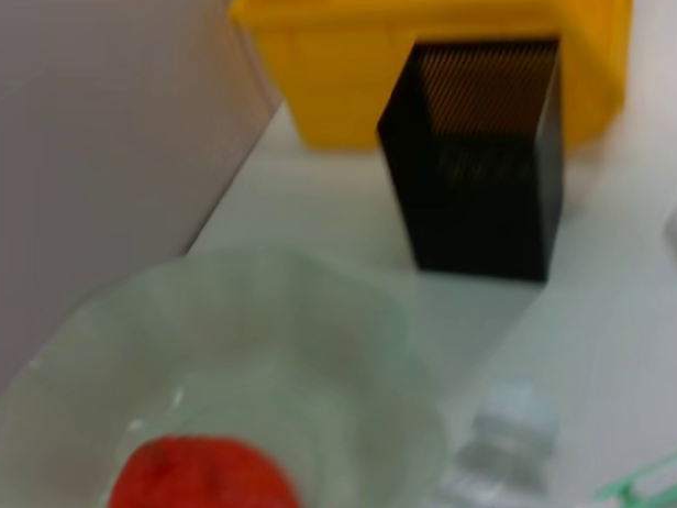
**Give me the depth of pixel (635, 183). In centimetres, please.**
Looking through the camera, pixel (635, 183) is about 38.9 cm away.

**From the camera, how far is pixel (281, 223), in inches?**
Pixel (281, 223) lies at roughly 17.4 in from the camera.

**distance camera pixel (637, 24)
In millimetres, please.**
Along the camera's viewing axis, pixel (637, 24) is 487 mm out.

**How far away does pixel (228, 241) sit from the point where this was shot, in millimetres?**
Seen from the camera, pixel (228, 241) lies at a depth of 442 mm.

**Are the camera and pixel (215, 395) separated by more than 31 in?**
Nope

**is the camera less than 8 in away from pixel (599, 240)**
Nope

